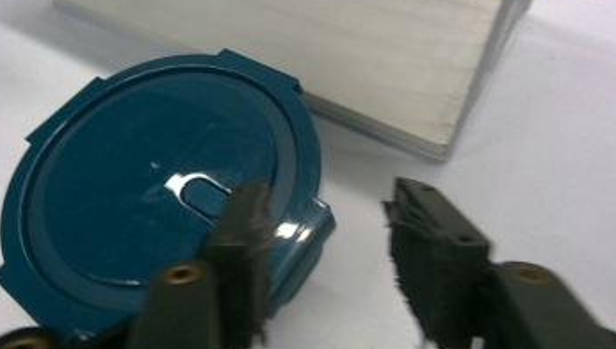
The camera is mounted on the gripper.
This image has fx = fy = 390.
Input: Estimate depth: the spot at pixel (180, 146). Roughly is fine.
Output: Estimated at 18 centimeters.
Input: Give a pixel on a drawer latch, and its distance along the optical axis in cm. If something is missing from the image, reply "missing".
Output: missing
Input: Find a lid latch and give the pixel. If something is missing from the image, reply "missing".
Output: (301, 243)
